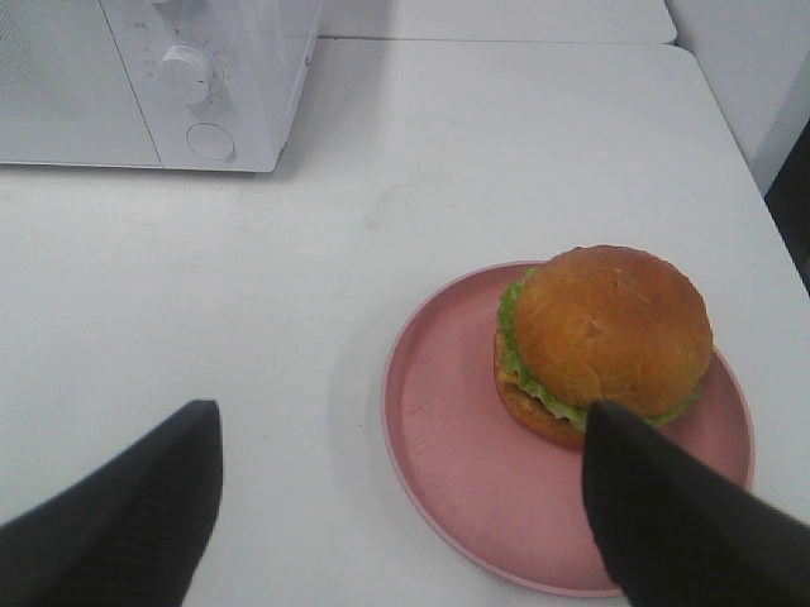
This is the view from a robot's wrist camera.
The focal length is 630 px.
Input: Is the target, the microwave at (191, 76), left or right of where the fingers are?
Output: Left.
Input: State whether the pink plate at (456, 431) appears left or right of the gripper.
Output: Right.
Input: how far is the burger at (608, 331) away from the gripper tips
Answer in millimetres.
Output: 224 mm.
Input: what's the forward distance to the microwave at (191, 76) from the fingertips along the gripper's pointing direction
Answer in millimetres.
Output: 359 mm.
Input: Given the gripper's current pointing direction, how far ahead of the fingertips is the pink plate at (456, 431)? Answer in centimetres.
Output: 22.2 cm.
